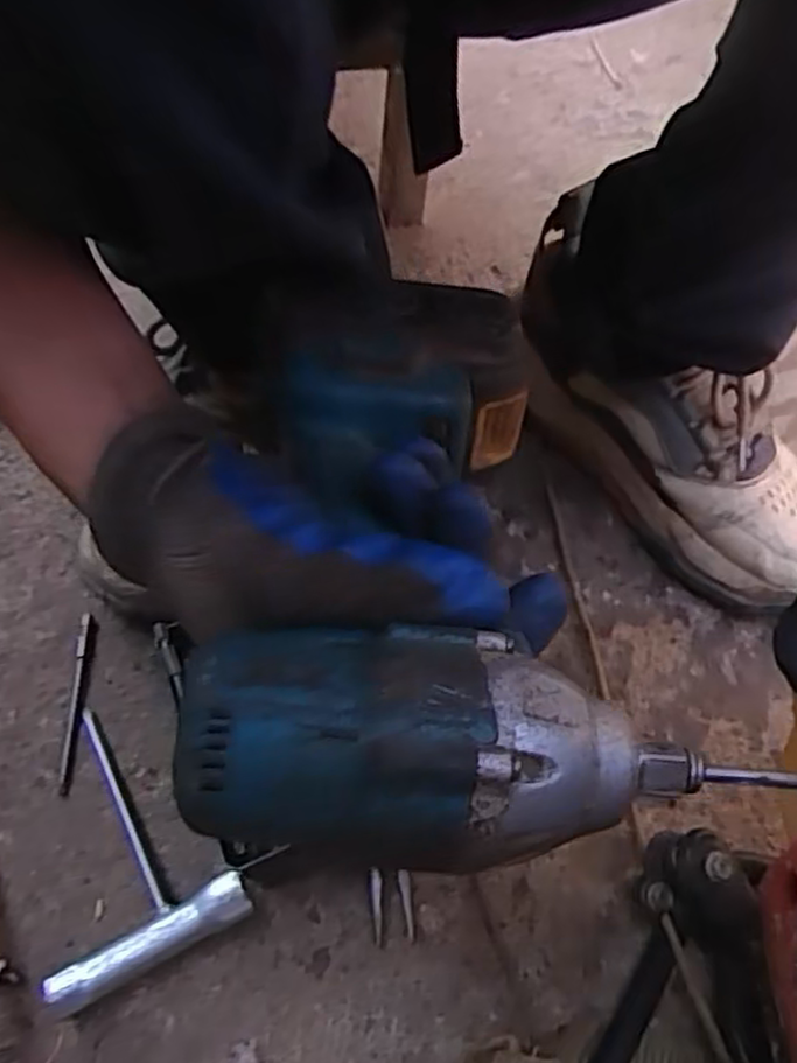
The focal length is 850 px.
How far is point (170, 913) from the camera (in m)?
0.393
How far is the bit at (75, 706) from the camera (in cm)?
44.7
